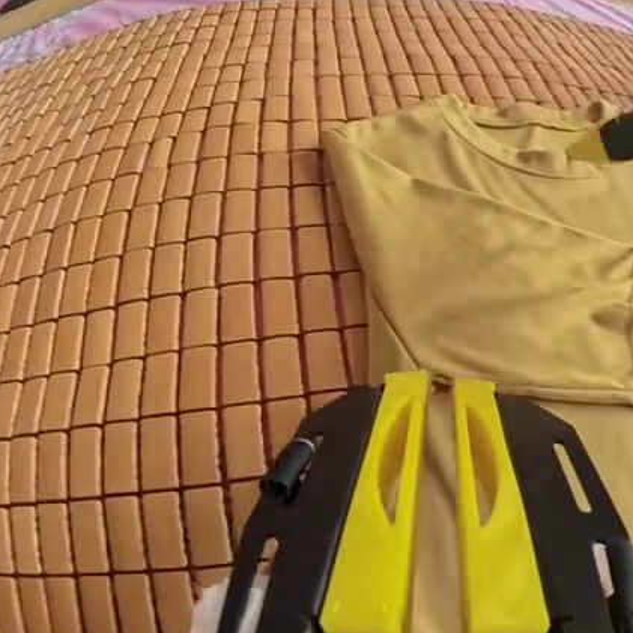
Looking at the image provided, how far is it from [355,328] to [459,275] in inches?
3.27

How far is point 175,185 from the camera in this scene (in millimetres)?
342

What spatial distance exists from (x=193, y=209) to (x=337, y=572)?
305mm

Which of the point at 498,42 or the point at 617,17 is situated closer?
the point at 498,42

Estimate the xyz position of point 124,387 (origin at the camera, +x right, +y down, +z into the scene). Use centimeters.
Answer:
(-12.5, 4.0, 26.2)

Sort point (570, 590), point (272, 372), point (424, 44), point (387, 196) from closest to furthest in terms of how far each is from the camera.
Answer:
1. point (570, 590)
2. point (272, 372)
3. point (387, 196)
4. point (424, 44)

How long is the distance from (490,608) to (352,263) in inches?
9.96

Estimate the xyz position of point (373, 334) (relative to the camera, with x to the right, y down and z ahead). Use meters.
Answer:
(0.035, 0.011, 0.262)

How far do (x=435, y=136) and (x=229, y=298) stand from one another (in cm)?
22.5

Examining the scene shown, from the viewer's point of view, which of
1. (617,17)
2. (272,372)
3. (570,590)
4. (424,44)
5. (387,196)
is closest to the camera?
(570,590)

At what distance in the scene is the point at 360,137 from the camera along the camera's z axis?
13.86 inches

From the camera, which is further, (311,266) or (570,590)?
(311,266)

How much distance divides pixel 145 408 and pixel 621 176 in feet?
1.47

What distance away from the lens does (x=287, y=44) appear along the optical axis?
1.511 feet

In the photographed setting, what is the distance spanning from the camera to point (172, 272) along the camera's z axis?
0.30 metres

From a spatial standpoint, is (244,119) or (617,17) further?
(617,17)

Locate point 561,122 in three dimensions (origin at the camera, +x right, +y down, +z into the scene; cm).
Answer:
(23.7, -21.2, 36.6)

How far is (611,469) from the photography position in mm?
200

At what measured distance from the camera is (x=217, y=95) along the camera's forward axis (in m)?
0.41

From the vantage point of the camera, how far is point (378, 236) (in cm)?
30.2

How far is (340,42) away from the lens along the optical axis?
0.46 meters

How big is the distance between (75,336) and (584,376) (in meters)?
0.35

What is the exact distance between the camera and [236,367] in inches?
10.24
